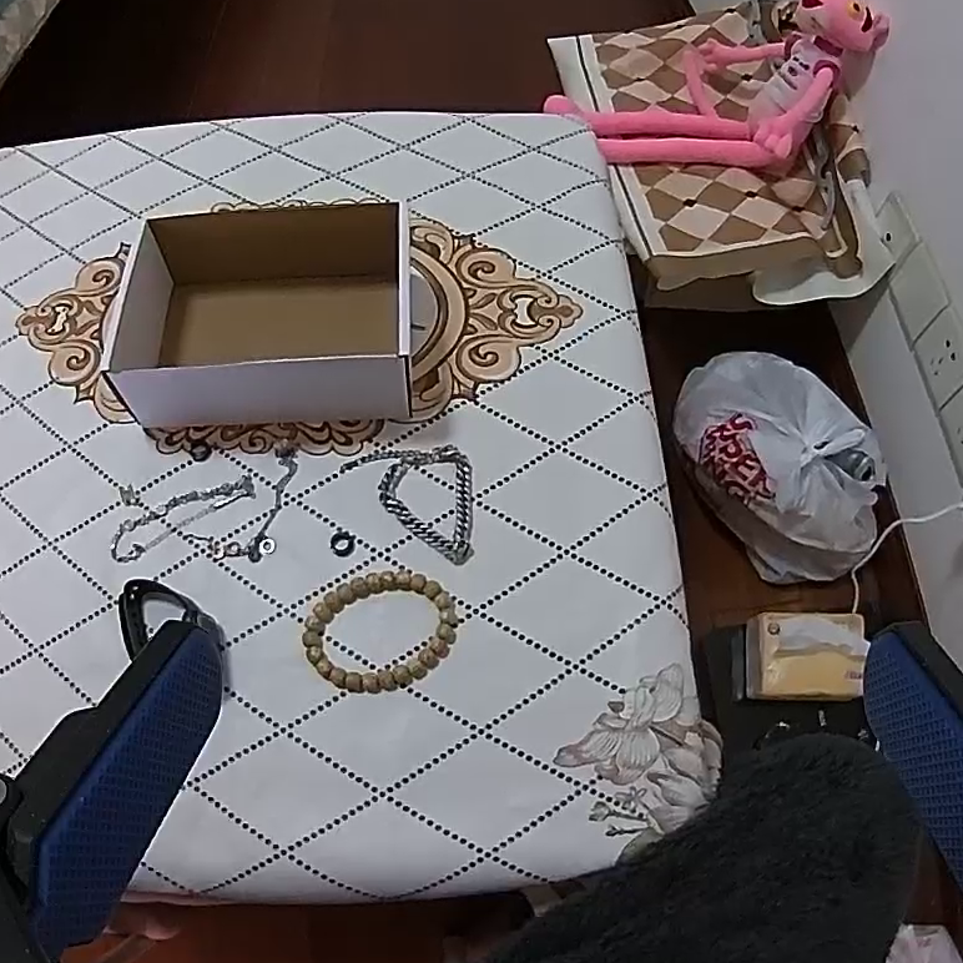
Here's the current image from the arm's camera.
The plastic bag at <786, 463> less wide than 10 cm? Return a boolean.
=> False
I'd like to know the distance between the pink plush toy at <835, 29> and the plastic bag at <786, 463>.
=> 53.4 cm
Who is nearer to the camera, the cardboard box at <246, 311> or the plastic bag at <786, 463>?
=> The cardboard box
